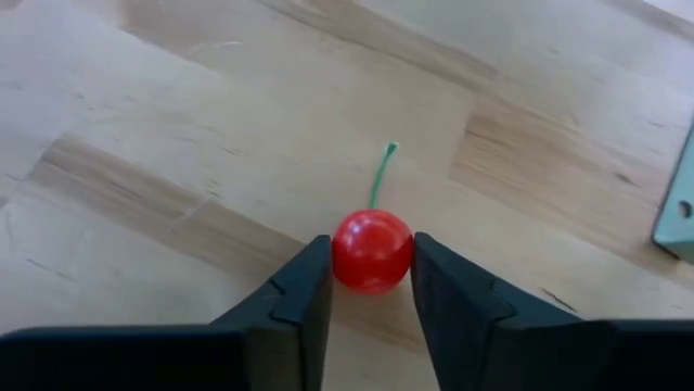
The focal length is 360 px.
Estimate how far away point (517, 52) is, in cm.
14.9
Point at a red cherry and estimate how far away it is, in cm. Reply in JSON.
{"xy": [372, 240], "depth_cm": 10.0}
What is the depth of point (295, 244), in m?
0.117
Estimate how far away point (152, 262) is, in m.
0.110
